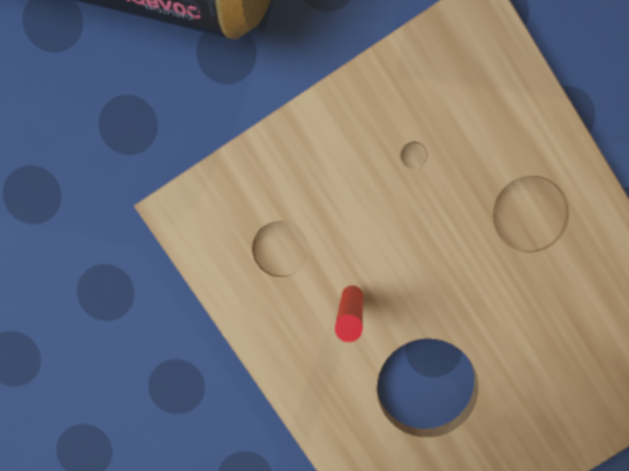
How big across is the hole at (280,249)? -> 17 millimetres
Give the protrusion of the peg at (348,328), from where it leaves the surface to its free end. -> 55 millimetres
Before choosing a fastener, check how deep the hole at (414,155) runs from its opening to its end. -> 4 millimetres
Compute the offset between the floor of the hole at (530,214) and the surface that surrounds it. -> 4 millimetres
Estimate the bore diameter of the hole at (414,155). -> 8 millimetres
